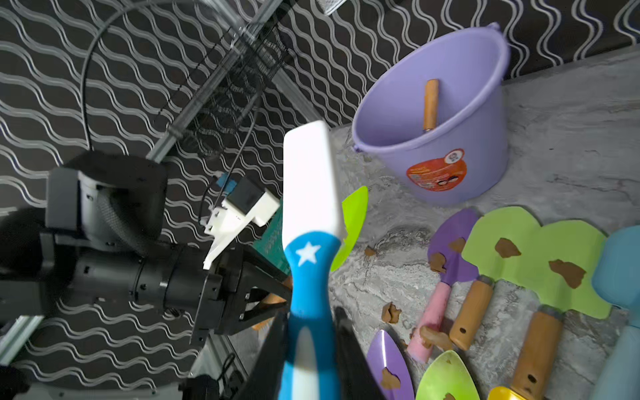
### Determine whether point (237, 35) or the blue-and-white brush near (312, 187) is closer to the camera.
the blue-and-white brush near (312, 187)

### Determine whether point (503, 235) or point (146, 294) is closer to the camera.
point (146, 294)

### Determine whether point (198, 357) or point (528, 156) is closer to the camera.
point (528, 156)

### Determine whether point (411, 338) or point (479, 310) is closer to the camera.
point (479, 310)

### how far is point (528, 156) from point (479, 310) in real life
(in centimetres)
about 23.7 cm

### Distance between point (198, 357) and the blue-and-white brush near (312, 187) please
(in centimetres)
about 75.8 cm

